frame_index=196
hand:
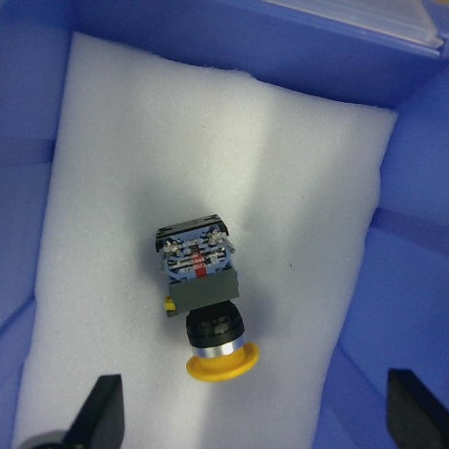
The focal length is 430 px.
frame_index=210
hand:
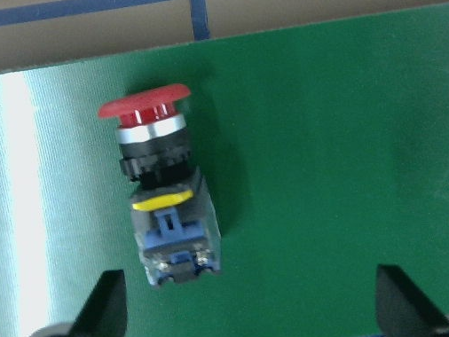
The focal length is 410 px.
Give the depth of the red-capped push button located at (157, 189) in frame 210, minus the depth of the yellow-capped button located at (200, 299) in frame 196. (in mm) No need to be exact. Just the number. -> -37
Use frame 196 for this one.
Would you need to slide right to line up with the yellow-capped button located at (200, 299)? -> no
